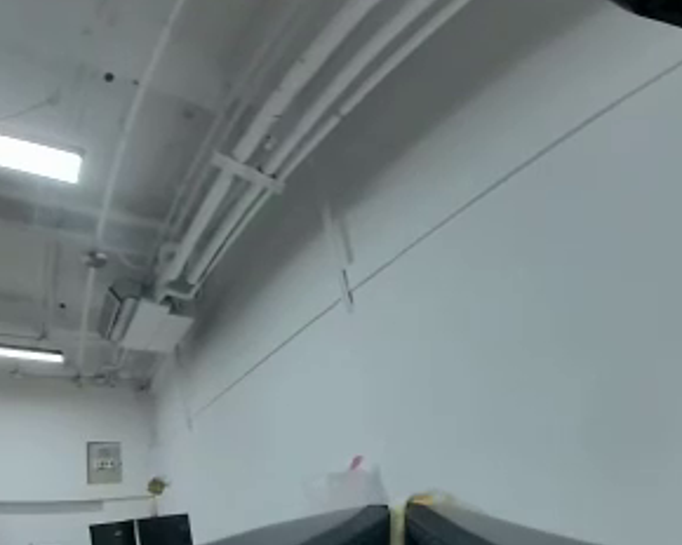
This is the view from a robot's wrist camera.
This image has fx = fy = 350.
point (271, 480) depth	6.6 ft
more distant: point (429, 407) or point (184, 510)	point (184, 510)
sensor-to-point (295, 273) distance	7.4 ft
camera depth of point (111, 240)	9.3 ft
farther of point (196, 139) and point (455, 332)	point (196, 139)
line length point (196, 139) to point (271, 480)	8.0 ft
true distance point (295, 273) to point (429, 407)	4.2 ft
